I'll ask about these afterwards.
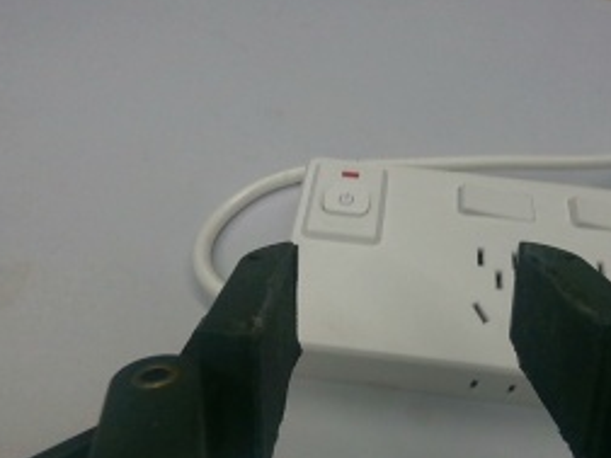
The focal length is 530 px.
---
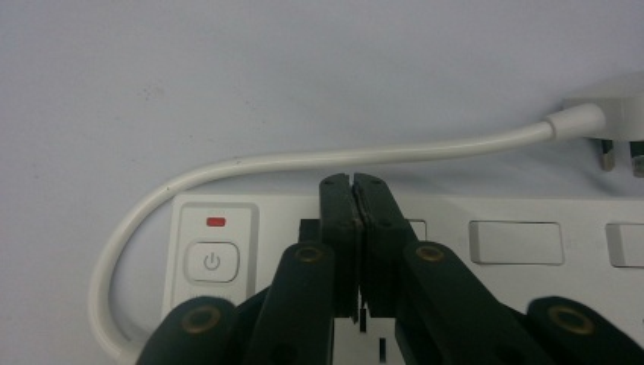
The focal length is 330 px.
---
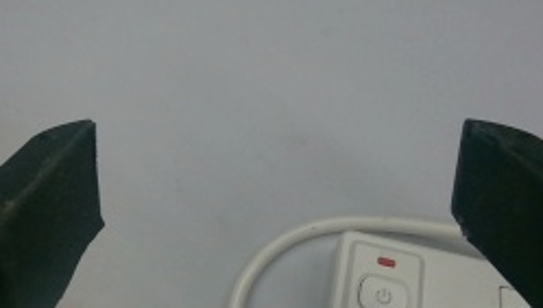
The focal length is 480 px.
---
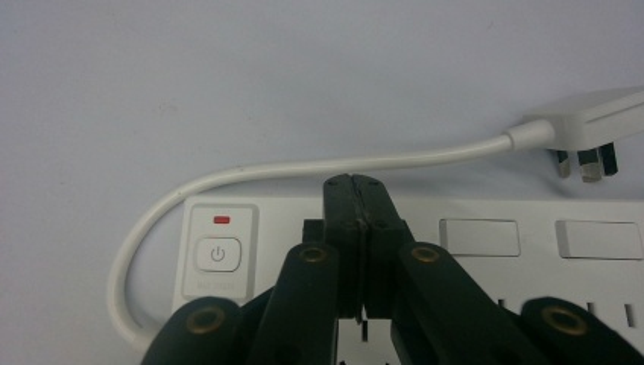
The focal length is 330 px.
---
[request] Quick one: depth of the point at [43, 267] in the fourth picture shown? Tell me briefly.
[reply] The point at [43, 267] in the fourth picture shown sits about 16.1 centimeters away.
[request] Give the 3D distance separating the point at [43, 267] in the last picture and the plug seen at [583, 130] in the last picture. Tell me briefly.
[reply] Just about 24.6 centimeters.
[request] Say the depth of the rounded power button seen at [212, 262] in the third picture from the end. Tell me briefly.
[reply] Estimated at 10.9 centimeters.
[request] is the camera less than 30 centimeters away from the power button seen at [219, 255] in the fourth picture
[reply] yes
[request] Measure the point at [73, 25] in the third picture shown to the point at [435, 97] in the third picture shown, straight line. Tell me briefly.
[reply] Somewhere around 22.7 centimeters.
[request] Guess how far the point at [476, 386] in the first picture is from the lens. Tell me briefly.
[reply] 16.7 centimeters from the camera.
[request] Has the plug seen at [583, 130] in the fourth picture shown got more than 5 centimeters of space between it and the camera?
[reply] yes
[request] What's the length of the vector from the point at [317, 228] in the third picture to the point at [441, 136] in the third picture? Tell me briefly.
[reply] 8.6 centimeters
